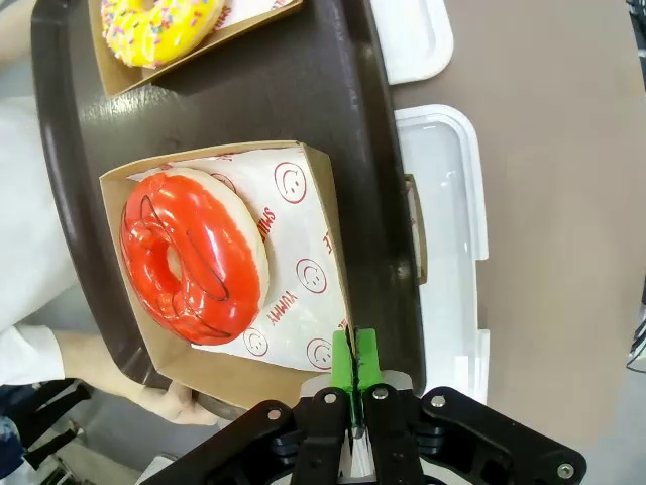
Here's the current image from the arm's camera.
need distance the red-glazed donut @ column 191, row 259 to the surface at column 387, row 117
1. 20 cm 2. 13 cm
2
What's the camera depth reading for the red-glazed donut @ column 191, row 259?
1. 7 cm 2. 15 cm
2
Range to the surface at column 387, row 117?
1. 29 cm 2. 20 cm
2
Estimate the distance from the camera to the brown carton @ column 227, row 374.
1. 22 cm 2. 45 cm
1
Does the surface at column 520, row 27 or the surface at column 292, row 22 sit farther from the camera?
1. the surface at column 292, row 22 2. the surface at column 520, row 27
2
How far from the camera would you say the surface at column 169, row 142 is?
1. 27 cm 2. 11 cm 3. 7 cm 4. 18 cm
1
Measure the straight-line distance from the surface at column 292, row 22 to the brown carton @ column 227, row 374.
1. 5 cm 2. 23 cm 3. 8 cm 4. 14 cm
2
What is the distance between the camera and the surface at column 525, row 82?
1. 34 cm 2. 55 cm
1
